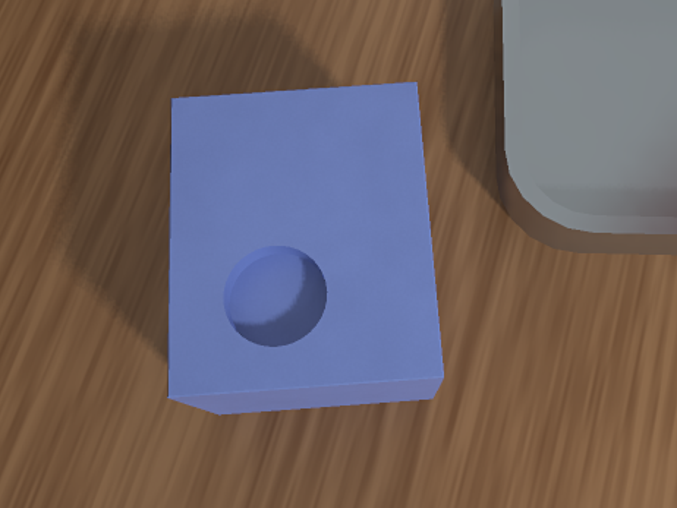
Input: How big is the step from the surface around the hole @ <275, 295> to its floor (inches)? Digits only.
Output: 0.4
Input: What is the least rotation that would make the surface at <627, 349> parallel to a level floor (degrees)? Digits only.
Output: 0
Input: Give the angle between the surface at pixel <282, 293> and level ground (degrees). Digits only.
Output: 0
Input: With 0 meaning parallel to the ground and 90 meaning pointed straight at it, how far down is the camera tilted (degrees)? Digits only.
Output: 73
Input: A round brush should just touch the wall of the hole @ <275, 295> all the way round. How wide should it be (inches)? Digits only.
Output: 1.3
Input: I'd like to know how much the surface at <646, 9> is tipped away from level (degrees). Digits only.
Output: 0
